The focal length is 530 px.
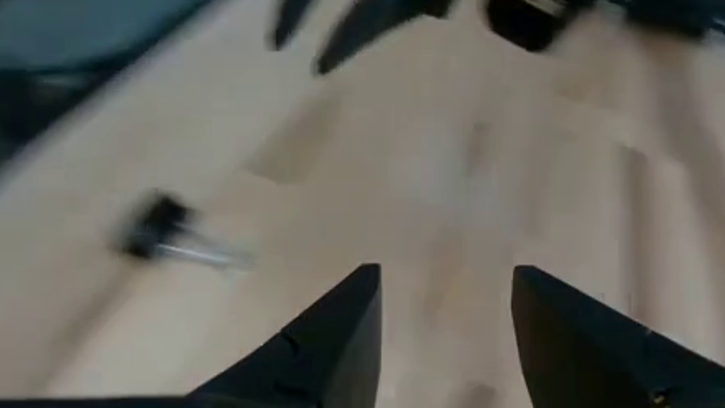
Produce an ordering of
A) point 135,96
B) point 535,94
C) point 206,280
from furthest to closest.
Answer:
1. point 535,94
2. point 135,96
3. point 206,280

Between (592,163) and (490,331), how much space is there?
157 mm

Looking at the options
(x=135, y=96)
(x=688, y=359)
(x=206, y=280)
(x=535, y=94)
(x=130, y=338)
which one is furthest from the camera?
(x=535, y=94)

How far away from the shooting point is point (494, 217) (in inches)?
11.53

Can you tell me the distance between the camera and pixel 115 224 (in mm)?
261

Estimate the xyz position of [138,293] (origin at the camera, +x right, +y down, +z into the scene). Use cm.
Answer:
(-9.5, 3.8, 23.6)

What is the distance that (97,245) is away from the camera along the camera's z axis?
25.1 centimetres

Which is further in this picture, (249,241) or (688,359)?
(249,241)

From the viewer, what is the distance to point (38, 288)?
23.3 centimetres

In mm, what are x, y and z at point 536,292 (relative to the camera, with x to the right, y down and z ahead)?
(30, 15, 89)

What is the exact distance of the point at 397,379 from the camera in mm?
220

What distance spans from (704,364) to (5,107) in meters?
0.328

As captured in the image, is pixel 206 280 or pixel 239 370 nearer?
pixel 239 370

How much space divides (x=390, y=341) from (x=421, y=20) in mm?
308

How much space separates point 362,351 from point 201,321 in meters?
0.166

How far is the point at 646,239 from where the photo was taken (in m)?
0.295

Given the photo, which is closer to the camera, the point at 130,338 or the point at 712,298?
the point at 130,338

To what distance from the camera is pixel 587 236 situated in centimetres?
29.1

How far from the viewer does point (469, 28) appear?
44.8 centimetres

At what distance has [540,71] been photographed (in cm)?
41.3

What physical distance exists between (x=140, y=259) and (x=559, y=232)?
0.214 m

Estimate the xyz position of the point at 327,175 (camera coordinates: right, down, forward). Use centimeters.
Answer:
(-1.9, -1.6, 30.2)

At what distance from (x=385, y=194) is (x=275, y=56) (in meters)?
0.151
